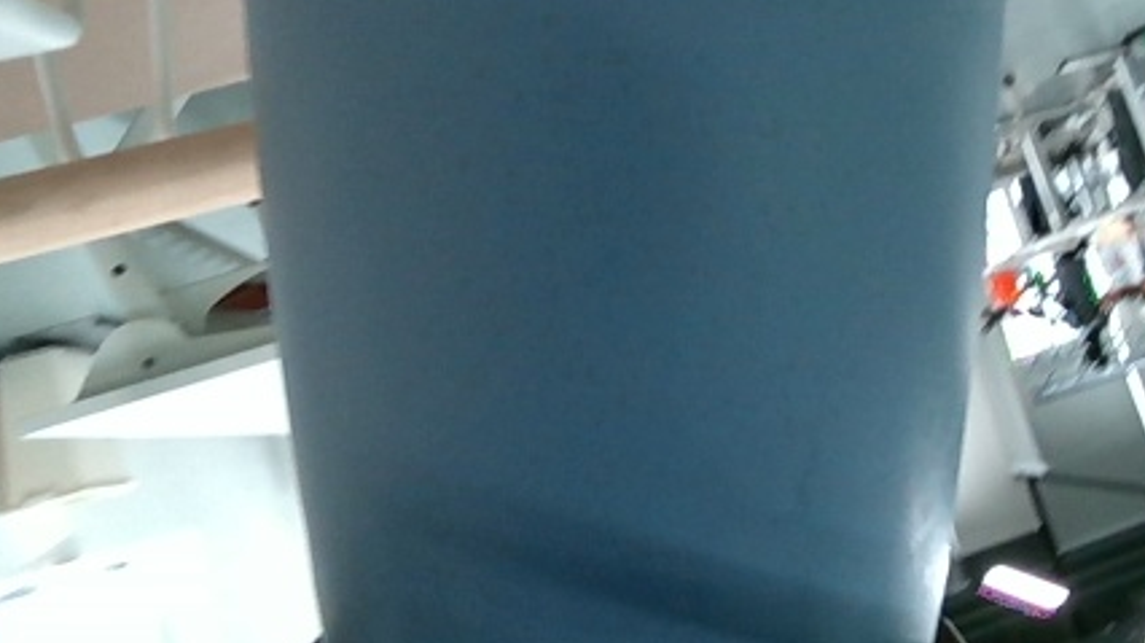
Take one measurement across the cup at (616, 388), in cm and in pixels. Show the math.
Physical size ≈ 6.3 cm
Opposite edges: (286, 388), (966, 388)
Apparent size = 966 - 286 = 680 px
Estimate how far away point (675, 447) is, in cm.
8.3
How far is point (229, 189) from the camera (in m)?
0.18
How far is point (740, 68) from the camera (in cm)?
7.5
